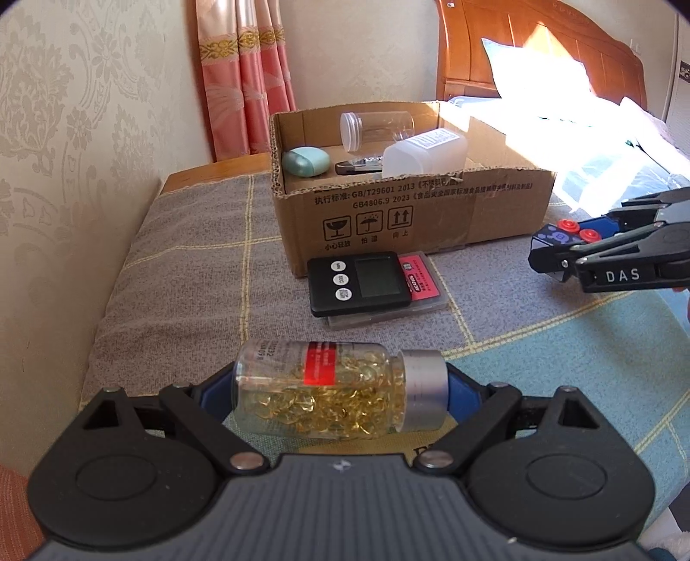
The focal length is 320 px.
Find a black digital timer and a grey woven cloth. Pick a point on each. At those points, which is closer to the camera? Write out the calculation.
Black digital timer: pixel (370, 281), depth ~ 22.9 cm
Grey woven cloth: pixel (205, 281), depth ~ 25.6 cm
Comparison: 22.9 < 25.6
Closer to the camera: black digital timer
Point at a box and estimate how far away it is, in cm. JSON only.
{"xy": [334, 215], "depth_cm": 22.2}
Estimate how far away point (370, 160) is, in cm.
35.1
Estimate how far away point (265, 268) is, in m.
0.269
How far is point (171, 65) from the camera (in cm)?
45.5
